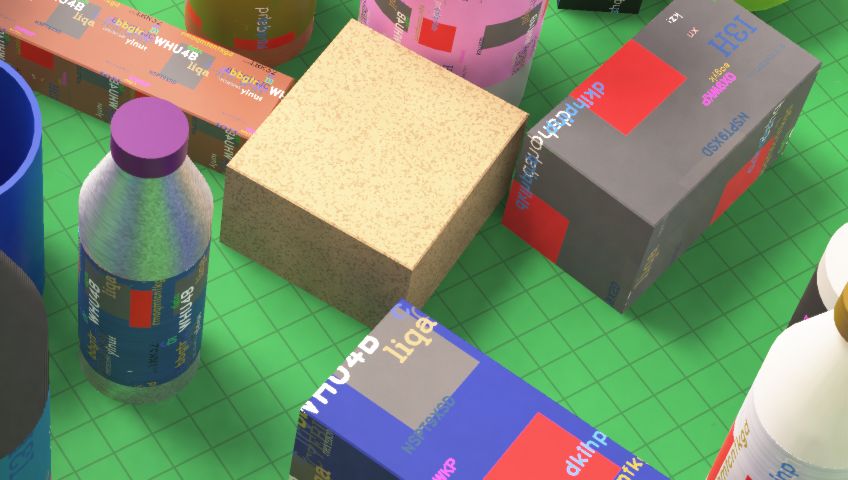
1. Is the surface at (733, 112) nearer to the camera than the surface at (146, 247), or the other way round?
the surface at (146, 247)
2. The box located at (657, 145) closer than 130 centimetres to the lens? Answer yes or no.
yes
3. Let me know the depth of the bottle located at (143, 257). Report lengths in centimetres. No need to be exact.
around 86 centimetres
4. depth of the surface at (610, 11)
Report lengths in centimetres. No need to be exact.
around 112 centimetres
